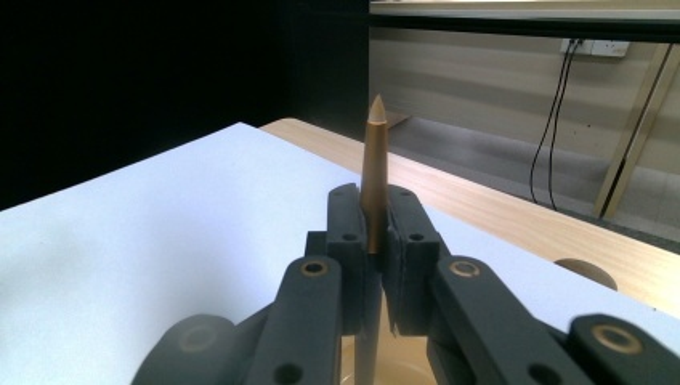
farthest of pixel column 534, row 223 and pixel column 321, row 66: pixel column 321, row 66
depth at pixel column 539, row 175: 141.1 cm
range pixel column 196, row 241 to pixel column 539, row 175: 143.2 cm
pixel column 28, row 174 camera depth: 98.3 cm
